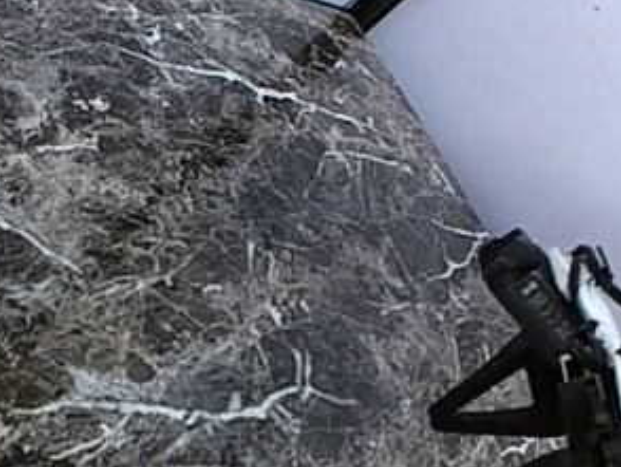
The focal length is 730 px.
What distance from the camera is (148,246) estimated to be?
1.261 feet

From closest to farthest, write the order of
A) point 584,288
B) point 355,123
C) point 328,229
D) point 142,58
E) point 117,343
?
point 584,288 < point 117,343 < point 142,58 < point 328,229 < point 355,123

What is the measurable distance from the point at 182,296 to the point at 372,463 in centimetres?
15.6

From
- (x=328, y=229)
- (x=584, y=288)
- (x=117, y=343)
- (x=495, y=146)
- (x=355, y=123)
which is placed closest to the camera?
(x=584, y=288)

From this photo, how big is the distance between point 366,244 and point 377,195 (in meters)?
0.071

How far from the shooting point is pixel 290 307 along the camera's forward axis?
44.6cm

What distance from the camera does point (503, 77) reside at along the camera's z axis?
816 millimetres

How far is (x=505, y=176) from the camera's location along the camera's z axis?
815 millimetres

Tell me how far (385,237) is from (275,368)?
206mm

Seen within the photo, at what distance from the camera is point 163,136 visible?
0.446 m

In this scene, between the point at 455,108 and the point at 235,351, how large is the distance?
0.551 m

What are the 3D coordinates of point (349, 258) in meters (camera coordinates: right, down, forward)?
(0.028, 0.018, 0.525)

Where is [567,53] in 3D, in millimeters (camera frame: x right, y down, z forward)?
(292, -202, 771)

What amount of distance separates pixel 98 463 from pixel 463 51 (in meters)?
0.695

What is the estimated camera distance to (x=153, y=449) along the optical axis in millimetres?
316

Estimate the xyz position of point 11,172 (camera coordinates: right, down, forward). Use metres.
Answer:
(-0.149, -0.033, 0.343)

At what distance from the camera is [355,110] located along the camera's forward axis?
676 mm

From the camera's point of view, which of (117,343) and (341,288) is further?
(341,288)

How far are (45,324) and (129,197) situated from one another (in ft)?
0.349

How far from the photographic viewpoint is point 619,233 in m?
0.745

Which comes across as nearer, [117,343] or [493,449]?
[117,343]

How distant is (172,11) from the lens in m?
0.542
